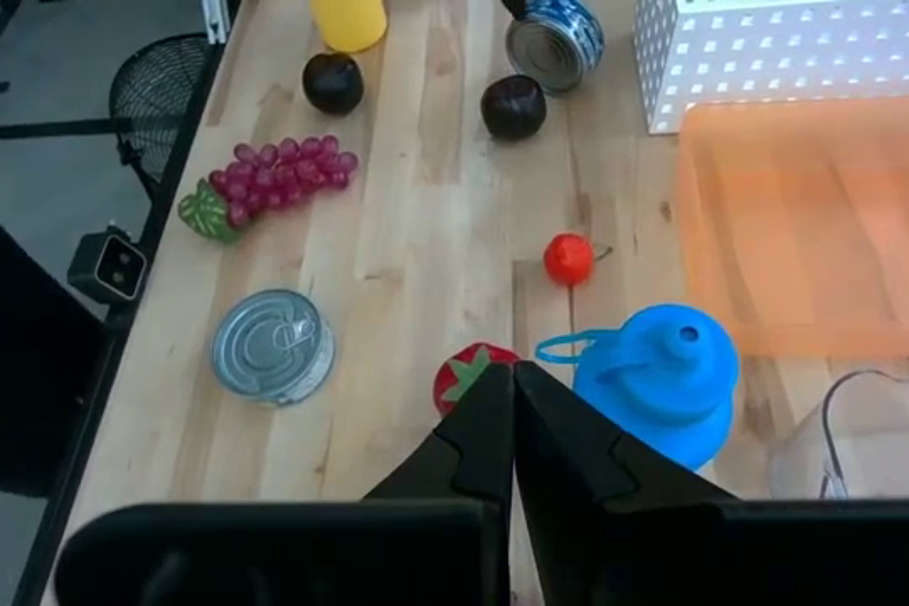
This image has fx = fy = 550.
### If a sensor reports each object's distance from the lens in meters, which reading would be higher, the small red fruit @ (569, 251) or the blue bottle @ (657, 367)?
the small red fruit

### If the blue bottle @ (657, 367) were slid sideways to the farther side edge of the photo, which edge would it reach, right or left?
left

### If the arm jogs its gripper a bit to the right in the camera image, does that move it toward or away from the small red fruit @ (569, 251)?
toward

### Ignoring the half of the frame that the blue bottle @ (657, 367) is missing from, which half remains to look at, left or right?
right

